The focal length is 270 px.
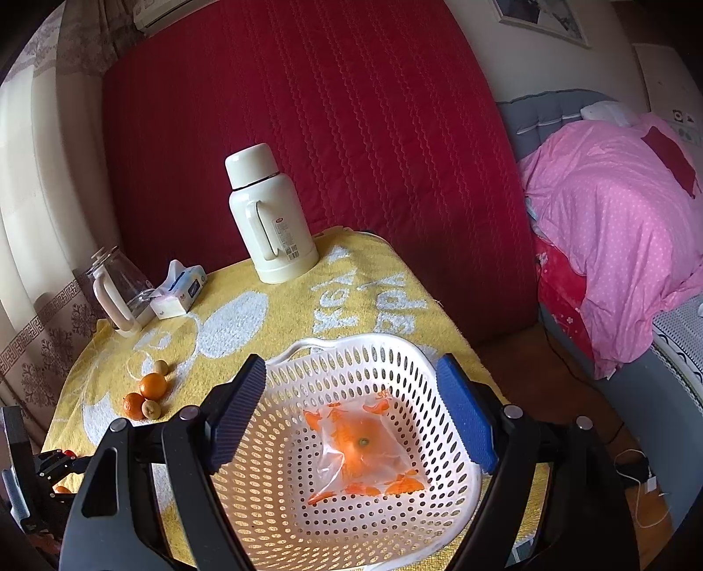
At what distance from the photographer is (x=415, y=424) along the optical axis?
0.18 m

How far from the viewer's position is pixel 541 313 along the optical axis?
99.6cm

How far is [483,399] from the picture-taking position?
0.08 m

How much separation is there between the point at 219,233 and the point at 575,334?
1436 millimetres

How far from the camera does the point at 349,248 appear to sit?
511mm

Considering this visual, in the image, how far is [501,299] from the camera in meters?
1.02

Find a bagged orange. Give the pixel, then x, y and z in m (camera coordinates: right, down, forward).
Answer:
[363, 448], at (0.010, 0.103, 0.152)

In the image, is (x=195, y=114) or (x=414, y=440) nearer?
(x=414, y=440)

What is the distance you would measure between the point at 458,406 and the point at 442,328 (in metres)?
0.21

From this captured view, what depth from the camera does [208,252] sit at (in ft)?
3.20

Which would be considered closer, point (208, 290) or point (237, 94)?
point (208, 290)

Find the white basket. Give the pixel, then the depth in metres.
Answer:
(308, 518), 0.145 metres

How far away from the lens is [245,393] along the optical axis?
0.10 metres

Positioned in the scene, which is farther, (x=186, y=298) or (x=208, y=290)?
(x=208, y=290)

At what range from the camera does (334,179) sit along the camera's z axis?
905 millimetres

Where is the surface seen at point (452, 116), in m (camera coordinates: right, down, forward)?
(0.401, -0.657, 0.828)

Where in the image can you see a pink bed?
(615, 220)

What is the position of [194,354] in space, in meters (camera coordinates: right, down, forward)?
(-0.235, 0.102, 0.356)

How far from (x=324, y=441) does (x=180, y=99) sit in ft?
4.18

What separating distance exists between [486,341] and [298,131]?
1155 millimetres
